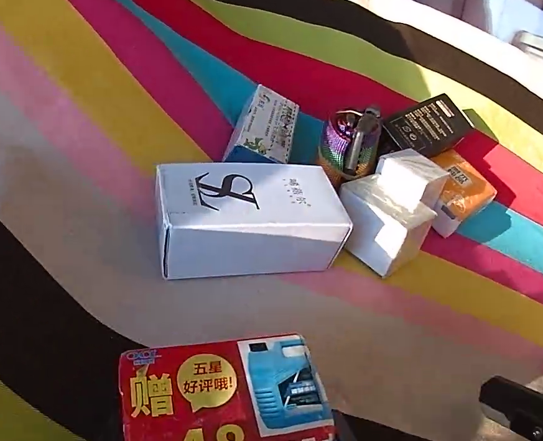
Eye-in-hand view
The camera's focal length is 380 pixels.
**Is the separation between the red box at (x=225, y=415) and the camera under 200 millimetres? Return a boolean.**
True

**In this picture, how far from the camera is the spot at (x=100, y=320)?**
Along the camera's viewing axis, the spot at (x=100, y=320) is 132 millimetres out.

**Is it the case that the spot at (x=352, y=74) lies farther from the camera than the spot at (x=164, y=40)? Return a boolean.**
True

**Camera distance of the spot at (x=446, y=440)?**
Judging by eye, the spot at (x=446, y=440) is 124 millimetres from the camera.

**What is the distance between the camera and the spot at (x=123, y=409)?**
Looking through the camera, the spot at (x=123, y=409) is about 84 millimetres away.

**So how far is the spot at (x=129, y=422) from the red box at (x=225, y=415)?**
A straight line from the spot at (x=129, y=422) to the red box at (x=225, y=415) would be 25 millimetres long.

